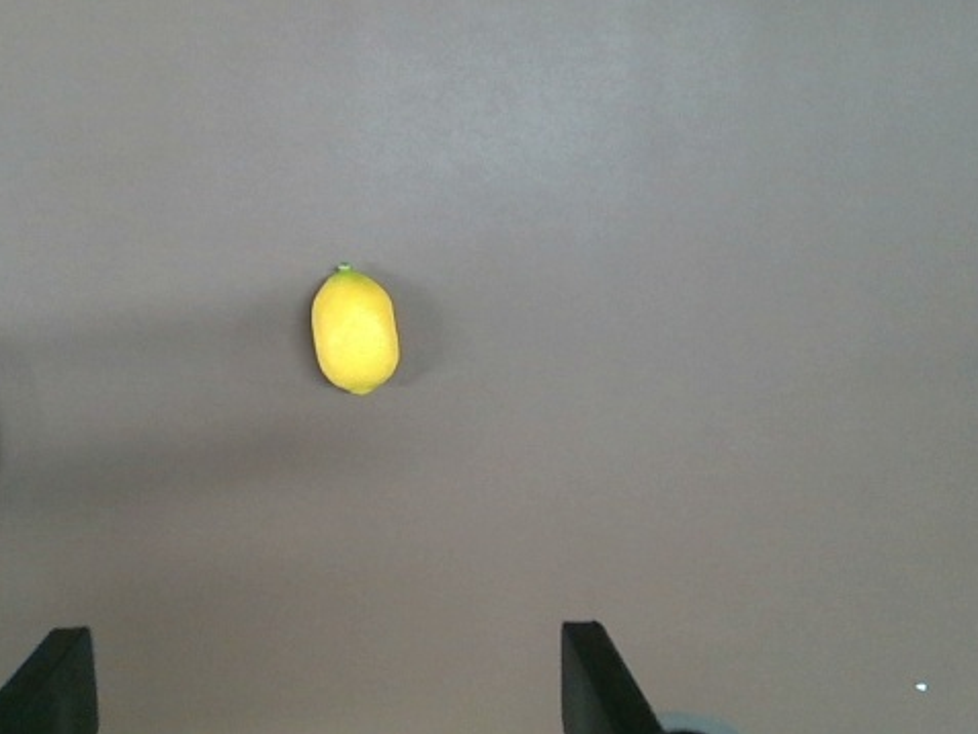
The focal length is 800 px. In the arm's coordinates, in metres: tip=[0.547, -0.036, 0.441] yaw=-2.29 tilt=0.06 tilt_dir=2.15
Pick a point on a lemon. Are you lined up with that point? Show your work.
Lemon: pixel (357, 343)
Spot straight below the gripper: (368, 338)
Error right in the image ≈ -0.007 m
Error up in the image ≈ -0.004 m
Image right, in the arm's axes = (cos(yaw), sin(yaw)) = (cos(-2.29), sin(-2.29)) = (-0.659, -0.752)
Image up, in the arm's axes = (-sin(yaw), cos(yaw)) = (0.752, -0.659)
Move = error right * image right + error up * image up = -0.007 * (-0.659, -0.752) + (-0.004) * (0.752, -0.659) = (0.002, 0.008) m
New position = tip + move = (0.547, -0.036) + (0.002, 0.008) = (0.549, -0.028) m
Distance to move = sqrt(0.002^2 + 0.008^2) = 0.008 m
Lined up (within 0.02 m)? 0.008 < 0.02, so yes
